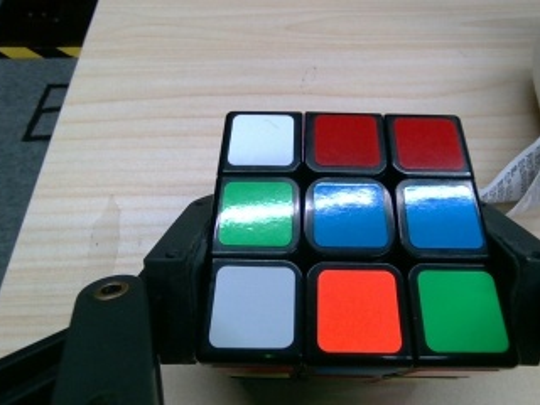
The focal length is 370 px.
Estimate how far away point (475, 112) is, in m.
0.172
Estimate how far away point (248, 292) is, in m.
0.063
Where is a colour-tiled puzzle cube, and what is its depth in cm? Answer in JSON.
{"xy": [351, 242], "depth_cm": 6.8}
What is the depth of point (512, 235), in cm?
7.3
